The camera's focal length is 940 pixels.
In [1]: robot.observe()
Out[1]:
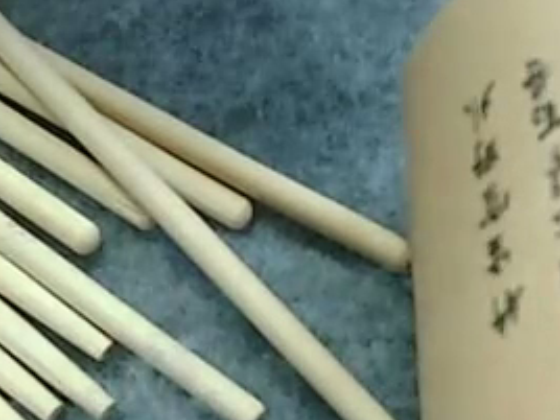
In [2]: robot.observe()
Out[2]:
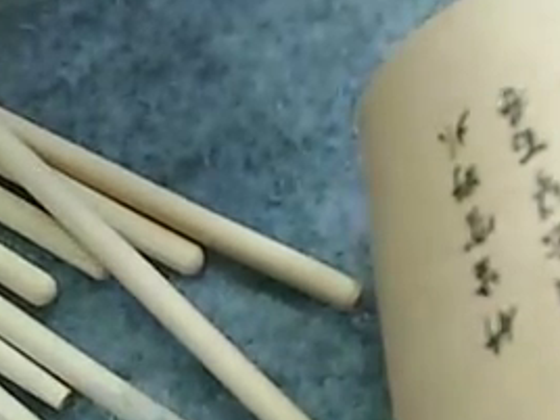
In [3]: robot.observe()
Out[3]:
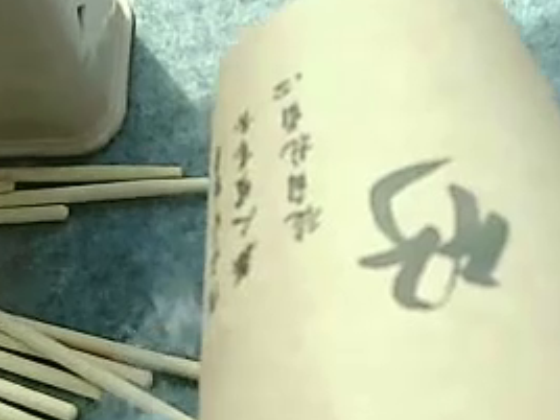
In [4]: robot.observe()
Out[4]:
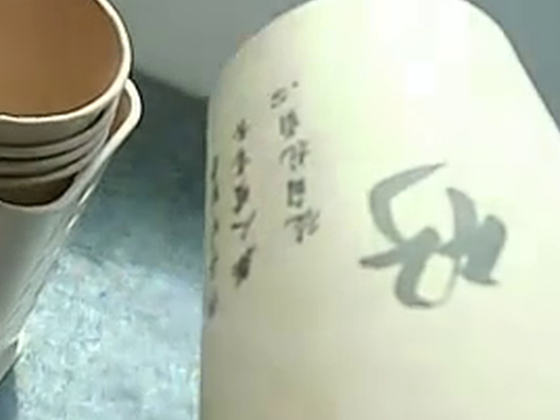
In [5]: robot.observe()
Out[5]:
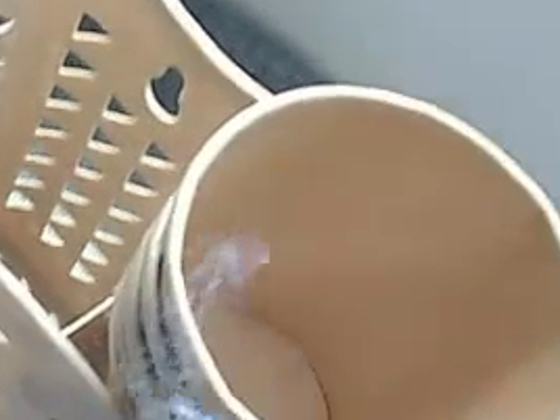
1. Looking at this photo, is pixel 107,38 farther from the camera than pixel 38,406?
Yes
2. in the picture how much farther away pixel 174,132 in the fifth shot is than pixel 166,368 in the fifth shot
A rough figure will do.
8 cm
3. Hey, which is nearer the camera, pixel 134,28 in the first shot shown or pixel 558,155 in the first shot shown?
Pixel 558,155 in the first shot shown
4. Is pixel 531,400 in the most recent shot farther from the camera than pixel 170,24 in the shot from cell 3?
No
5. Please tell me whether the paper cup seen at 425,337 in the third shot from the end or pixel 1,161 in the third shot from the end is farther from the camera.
Pixel 1,161 in the third shot from the end
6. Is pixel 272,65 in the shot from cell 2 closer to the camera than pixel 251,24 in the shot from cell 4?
Yes
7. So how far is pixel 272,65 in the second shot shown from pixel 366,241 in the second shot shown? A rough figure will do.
4 cm
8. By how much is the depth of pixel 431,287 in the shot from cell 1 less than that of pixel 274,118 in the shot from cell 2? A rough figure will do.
6 cm
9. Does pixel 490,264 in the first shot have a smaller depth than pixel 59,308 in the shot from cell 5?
Yes
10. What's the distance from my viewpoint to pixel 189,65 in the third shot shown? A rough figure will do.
34 cm
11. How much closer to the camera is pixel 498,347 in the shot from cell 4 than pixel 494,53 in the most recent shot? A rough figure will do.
29 cm
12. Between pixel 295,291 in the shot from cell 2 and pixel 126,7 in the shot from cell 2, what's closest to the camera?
Pixel 295,291 in the shot from cell 2
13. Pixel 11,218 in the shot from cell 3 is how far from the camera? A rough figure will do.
32 cm
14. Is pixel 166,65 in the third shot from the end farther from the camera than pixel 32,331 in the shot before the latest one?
No
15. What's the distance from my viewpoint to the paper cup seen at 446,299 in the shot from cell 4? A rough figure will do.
10 cm
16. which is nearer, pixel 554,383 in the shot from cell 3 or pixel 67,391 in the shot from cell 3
Pixel 554,383 in the shot from cell 3
